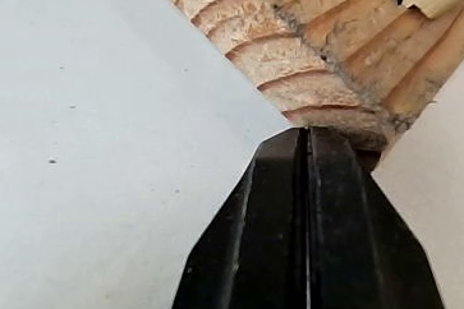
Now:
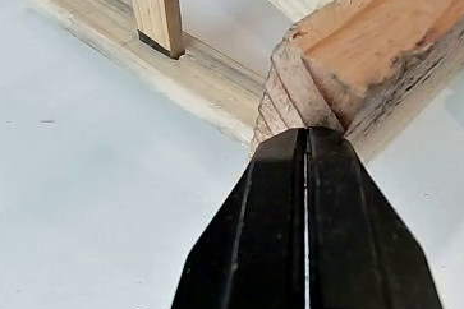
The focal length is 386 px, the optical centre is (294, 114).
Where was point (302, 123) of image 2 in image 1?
moved
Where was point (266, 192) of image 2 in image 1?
on the gripper
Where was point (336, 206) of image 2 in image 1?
on the gripper
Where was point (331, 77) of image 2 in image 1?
moved
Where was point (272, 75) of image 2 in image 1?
moved
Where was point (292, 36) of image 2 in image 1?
moved
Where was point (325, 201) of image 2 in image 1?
on the gripper
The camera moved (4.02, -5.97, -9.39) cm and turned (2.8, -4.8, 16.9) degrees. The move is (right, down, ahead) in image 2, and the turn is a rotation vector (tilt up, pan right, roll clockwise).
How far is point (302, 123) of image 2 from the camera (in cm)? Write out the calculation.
Same point in image 1: it moved, so can't triangulate
Depth ≈ 10.2 cm
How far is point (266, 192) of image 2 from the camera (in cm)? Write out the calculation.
Same point in image 1: it moves with the camera, so can't triangulate
Depth ≈ 7.1 cm
